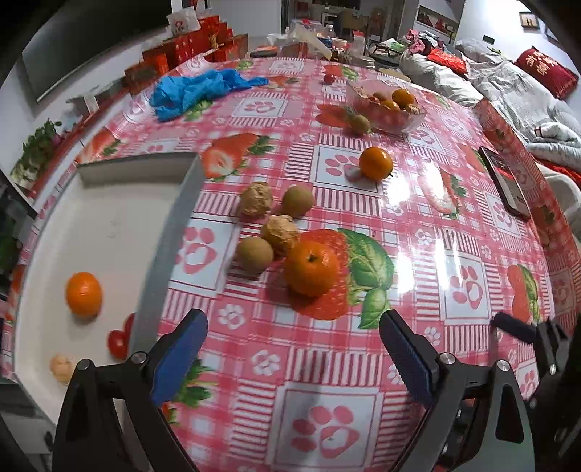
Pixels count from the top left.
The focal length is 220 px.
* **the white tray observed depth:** 18.2 centimeters
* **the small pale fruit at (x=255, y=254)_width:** 2.5 centimeters
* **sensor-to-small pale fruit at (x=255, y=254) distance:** 15.1 centimeters
